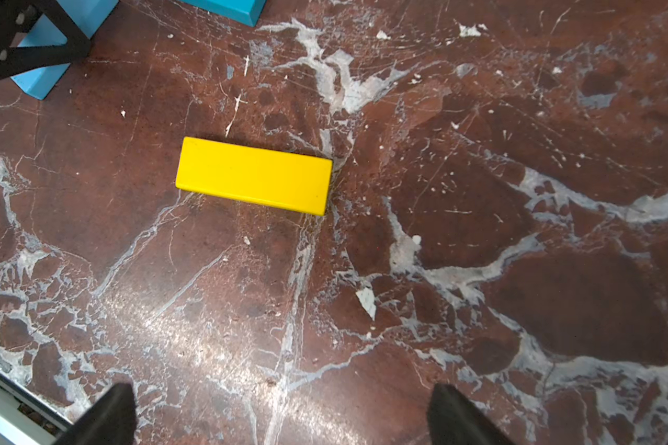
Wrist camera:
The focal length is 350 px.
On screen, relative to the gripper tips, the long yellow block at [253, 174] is higher.
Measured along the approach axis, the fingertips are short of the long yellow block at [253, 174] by 127mm.
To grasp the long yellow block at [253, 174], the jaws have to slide left.
